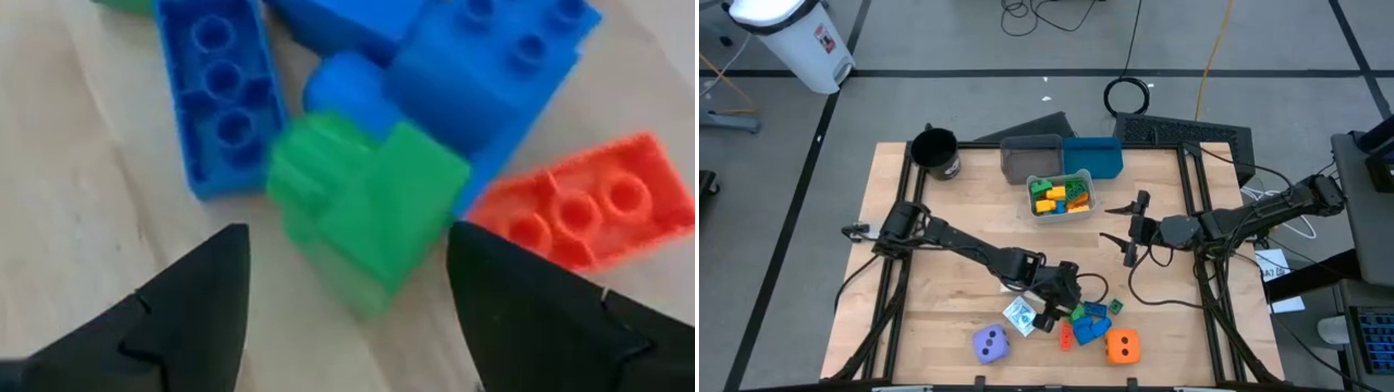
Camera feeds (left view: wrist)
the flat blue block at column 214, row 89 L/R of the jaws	left
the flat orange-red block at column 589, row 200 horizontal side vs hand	right
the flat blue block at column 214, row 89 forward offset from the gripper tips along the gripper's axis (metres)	0.069
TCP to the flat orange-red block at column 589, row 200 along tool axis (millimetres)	39
